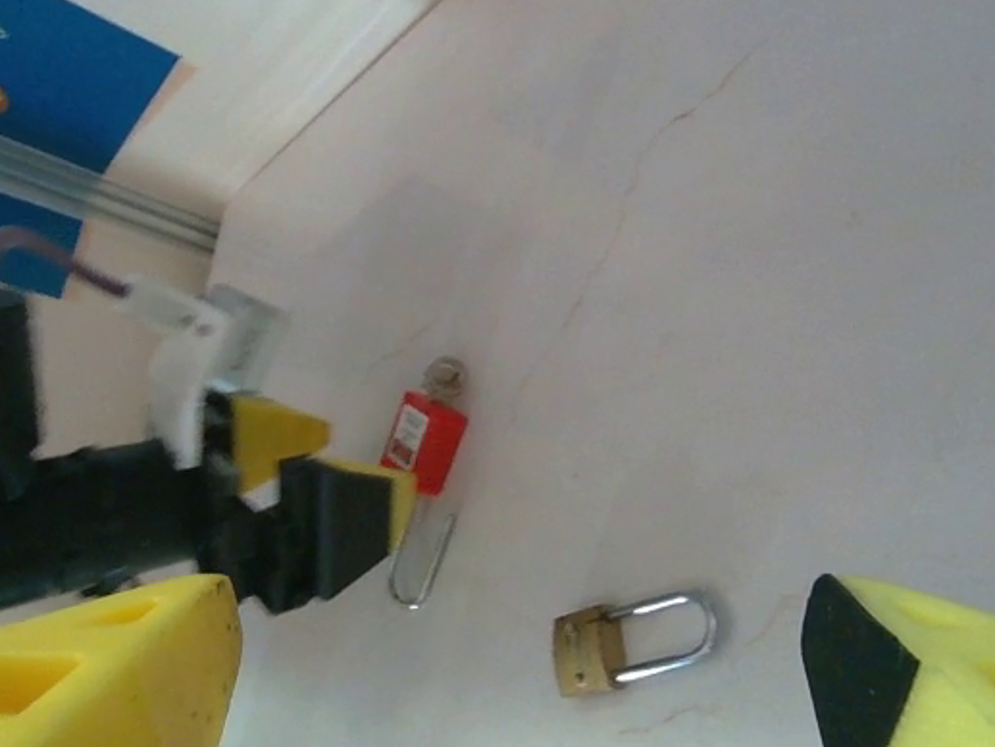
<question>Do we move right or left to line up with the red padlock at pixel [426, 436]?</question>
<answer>left</answer>
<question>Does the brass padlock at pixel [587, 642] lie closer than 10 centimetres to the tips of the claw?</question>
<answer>no</answer>
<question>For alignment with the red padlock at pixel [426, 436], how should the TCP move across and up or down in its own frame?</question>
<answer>left 4.9 centimetres, then down 14.5 centimetres</answer>
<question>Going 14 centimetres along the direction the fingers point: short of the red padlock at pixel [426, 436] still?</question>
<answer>yes</answer>
